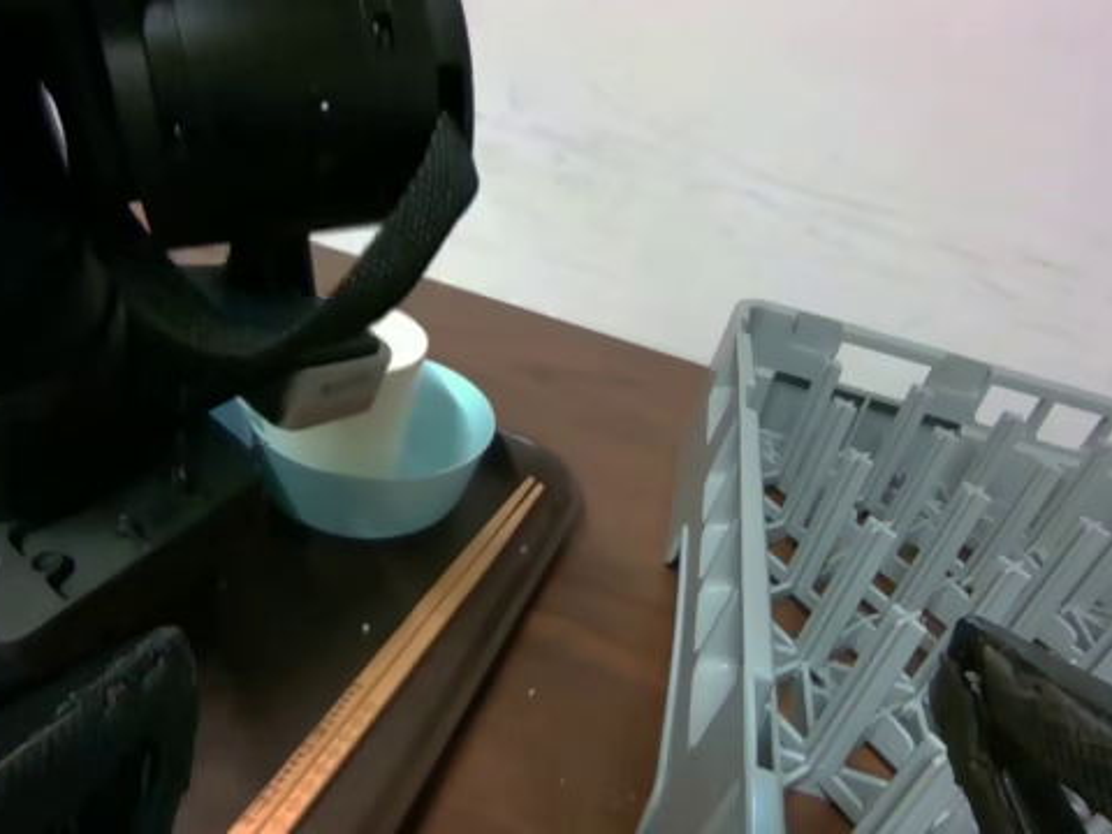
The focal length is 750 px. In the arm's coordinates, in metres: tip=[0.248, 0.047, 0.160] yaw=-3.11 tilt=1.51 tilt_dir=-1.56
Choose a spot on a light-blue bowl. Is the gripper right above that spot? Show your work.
Light-blue bowl: at (399, 452)
Where the gripper would land: below the image
Gap right in the image ≈ -0.051 m
Gap up in the image ≈ 0.232 m
Image right, in the arm's axes = (cos(yaw), sin(yaw)) = (cos(-3.11), sin(-3.11)) = (-1.000, -0.032)
Image up, in the arm's axes = (-sin(yaw), cos(yaw)) = (0.032, -1.000)
Move = gap right × image right + gap up × image up = -0.051 × (-1.000, -0.032) + 0.232 × (0.032, -1.000) = (0.058, -0.230) m
Goal = tip + move = (0.248, 0.047) + (0.058, -0.230) = (0.306, -0.183) m
Length of the move = √(0.058² + (-0.230)²) = 0.237 m
Lined up (within 0.02 m)? 0.237 ≥ 0.02, so no
